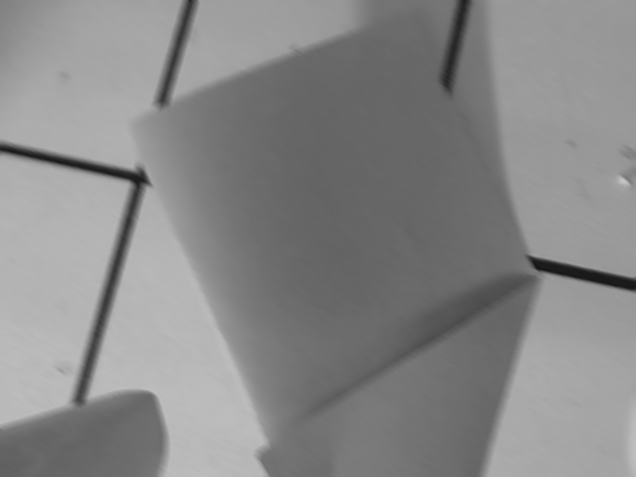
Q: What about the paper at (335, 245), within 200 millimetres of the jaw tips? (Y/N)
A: Y
